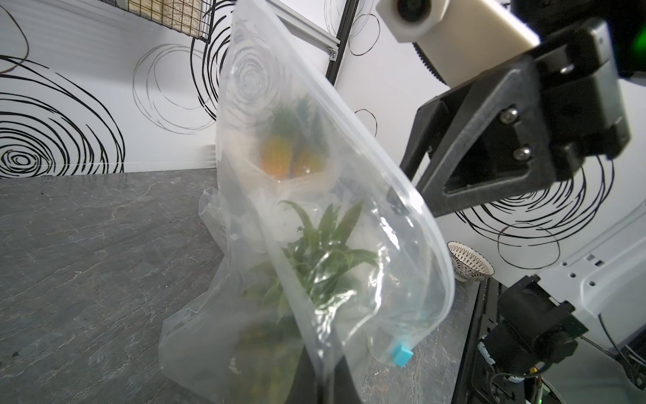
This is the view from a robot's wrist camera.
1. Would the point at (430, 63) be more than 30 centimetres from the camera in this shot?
no
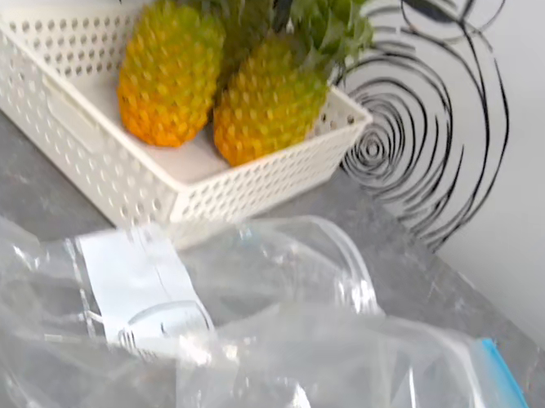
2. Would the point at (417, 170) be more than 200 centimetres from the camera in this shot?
no
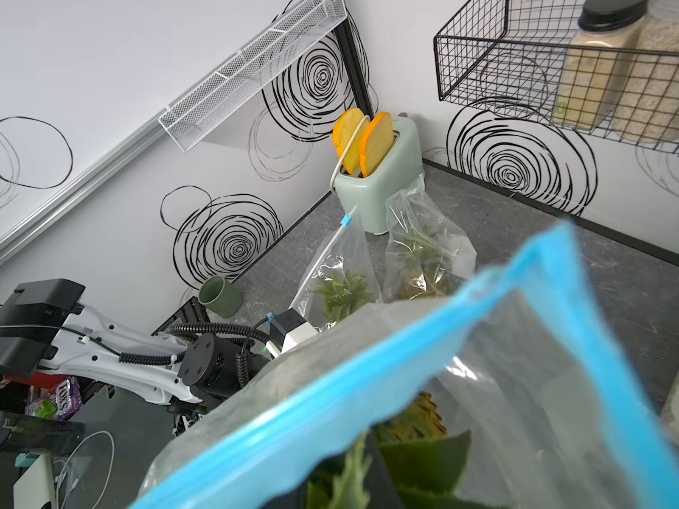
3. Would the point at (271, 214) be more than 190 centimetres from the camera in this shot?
no
